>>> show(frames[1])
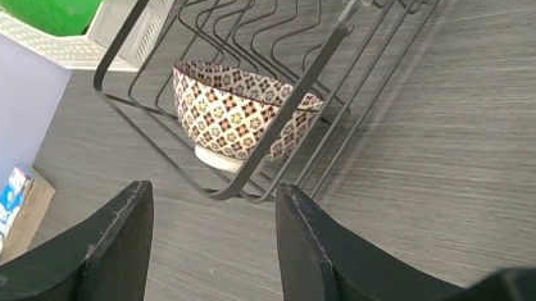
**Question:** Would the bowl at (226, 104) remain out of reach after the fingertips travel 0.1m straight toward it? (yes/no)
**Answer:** Yes.

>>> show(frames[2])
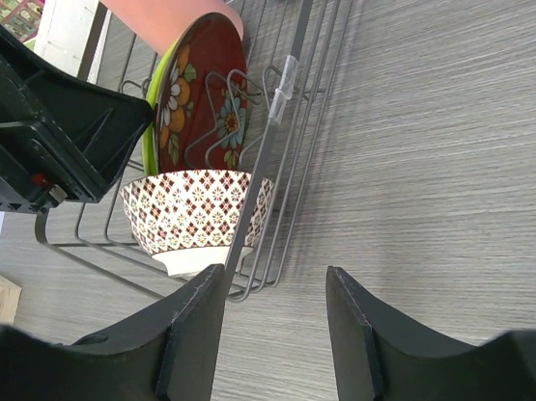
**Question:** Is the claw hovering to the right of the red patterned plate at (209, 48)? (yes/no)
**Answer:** Yes.

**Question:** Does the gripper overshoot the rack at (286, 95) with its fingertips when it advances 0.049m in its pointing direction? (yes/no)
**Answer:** No.

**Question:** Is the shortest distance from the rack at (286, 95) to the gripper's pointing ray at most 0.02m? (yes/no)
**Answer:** Yes.

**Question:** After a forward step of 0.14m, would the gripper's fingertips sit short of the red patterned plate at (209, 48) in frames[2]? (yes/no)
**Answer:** Yes.

